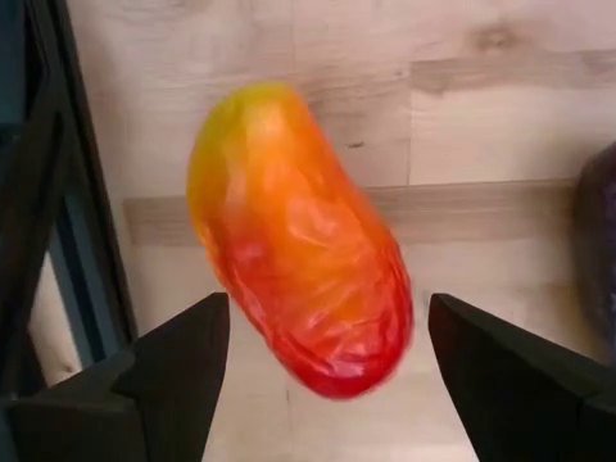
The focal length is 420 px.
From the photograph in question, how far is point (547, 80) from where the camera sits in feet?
0.541

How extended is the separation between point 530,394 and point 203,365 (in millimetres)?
58

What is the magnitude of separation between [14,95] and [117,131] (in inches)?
1.74

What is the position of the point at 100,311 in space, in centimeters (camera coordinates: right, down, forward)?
(-9.6, 3.7, 18.8)

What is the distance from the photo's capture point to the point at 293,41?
0.159m

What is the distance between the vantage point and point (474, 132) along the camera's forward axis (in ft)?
0.567

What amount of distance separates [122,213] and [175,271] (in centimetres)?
3.6

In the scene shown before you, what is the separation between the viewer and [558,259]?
197mm

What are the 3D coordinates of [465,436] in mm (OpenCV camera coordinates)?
(92, 121, 245)

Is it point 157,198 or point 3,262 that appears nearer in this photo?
point 3,262

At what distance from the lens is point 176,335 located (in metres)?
0.075

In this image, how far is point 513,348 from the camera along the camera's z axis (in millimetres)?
73

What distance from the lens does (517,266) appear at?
0.198m

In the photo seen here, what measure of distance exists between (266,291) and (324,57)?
3.64 inches

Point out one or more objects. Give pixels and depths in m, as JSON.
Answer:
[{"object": "red pepper", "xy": [298, 257], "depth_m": 0.135}]

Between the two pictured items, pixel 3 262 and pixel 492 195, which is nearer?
pixel 3 262

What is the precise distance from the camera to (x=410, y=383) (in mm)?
228

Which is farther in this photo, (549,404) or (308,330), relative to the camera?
(308,330)
